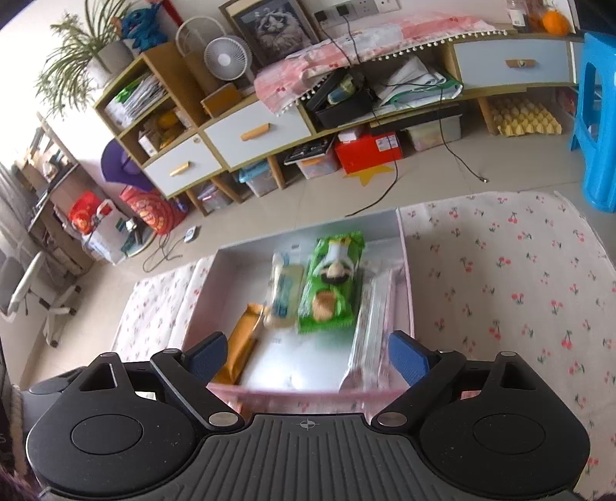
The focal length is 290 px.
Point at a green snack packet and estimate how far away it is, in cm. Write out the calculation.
Pixel: (326, 303)
Edge pixels: (306, 279), (354, 286)
Span in pixels = √((354 − 306)² + (286 − 279)²) = 49 px
Actual span ≈ 4.9 cm
Depth = focal length × actual span / span in pixels = 290 × 4.9 / 49 = 29.0 cm
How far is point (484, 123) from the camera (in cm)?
85.1
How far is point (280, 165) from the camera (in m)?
1.110
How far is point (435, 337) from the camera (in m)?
0.241
